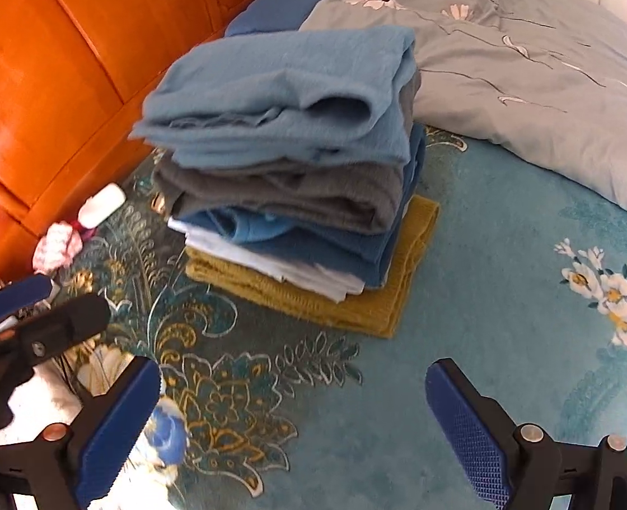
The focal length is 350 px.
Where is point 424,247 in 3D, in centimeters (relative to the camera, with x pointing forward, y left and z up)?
(39.5, -13.2, 0.8)

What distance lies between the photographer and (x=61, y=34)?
13.76 inches

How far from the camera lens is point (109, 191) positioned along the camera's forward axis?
55.6cm

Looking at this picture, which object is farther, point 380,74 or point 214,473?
point 214,473

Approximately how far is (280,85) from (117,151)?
1.708 feet

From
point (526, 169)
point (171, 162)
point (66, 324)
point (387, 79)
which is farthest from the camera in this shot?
point (526, 169)

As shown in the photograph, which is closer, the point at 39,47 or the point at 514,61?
the point at 39,47

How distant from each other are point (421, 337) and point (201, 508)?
0.321m

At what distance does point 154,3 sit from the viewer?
1.502 ft

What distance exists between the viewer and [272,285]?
384mm

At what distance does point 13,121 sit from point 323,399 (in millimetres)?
604

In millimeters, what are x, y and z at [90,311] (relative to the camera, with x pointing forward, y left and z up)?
(126, 97, -25)

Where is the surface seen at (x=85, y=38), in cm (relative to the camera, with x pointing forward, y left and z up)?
(39.4, 37.4, 36.7)

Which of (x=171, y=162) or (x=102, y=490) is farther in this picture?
(x=171, y=162)

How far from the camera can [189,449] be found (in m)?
0.333

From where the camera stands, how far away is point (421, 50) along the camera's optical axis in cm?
53.8

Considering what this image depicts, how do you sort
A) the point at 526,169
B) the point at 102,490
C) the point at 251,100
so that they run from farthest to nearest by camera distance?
1. the point at 526,169
2. the point at 251,100
3. the point at 102,490

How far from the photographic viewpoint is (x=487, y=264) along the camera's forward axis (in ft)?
1.300

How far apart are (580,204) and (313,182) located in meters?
0.442

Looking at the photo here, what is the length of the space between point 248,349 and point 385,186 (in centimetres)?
25.7

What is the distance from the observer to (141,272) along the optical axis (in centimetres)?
47.5

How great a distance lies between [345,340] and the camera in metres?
0.380

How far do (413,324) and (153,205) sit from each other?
0.458m
